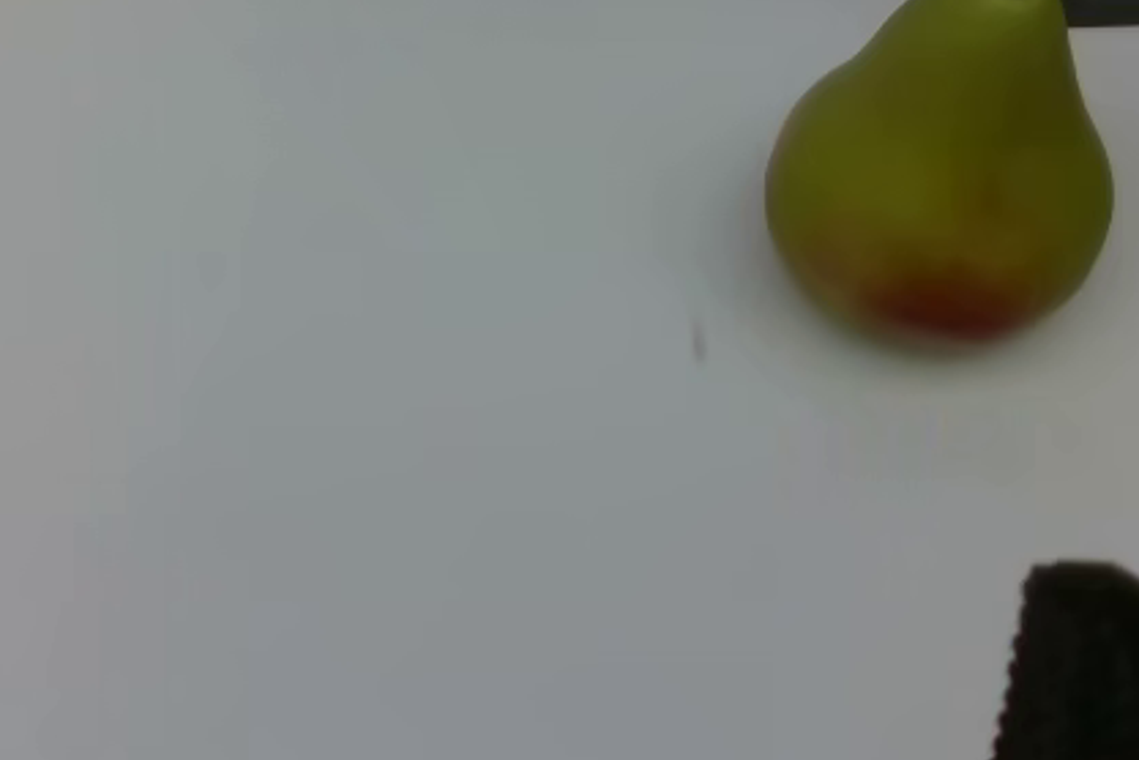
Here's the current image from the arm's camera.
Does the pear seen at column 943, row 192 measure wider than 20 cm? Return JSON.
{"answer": false}
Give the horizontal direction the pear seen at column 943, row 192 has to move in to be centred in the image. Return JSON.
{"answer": "left"}
